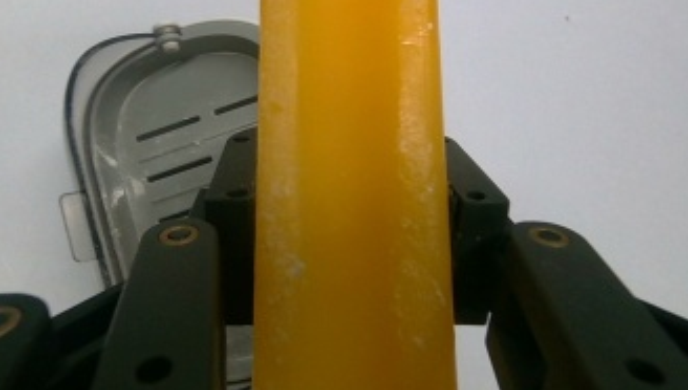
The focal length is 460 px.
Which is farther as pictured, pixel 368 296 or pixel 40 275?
pixel 40 275

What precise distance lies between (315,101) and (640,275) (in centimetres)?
24.8

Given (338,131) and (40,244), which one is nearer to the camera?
(338,131)

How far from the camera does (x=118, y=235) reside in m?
0.153

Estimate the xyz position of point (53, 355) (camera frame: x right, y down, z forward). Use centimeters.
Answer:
(-4.0, 2.2, 6.0)

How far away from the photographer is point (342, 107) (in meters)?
0.077

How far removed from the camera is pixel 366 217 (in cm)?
7.5

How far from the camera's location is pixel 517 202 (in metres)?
0.240

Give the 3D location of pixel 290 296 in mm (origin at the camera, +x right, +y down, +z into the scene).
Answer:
(-9, 16, 74)

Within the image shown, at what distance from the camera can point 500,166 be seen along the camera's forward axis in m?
0.240

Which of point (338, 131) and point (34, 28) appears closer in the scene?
point (338, 131)

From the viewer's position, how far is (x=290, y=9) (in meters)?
0.078

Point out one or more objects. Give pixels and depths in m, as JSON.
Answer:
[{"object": "yellow-orange block", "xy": [351, 185], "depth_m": 0.075}]

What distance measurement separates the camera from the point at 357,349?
0.239ft

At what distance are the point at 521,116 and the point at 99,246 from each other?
21.3cm

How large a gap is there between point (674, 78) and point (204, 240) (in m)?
0.314

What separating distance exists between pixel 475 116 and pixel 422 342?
187mm

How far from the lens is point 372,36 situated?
7.8 centimetres
